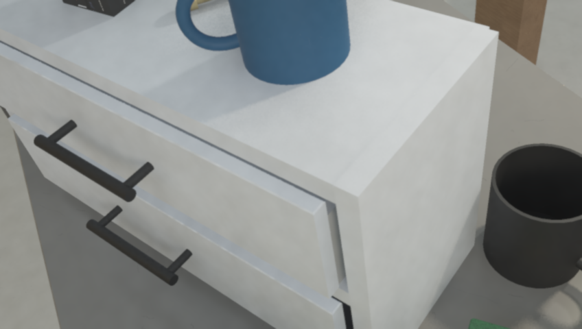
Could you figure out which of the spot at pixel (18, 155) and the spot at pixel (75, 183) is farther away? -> the spot at pixel (18, 155)
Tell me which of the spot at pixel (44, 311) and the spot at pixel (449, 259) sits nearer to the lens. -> the spot at pixel (449, 259)
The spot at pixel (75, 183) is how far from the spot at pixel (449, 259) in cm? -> approximately 39.4 centimeters
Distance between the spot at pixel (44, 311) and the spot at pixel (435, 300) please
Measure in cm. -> approximately 148.5 centimeters
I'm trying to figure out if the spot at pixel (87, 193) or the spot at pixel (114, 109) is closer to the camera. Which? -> the spot at pixel (114, 109)
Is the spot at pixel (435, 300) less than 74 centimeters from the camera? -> yep
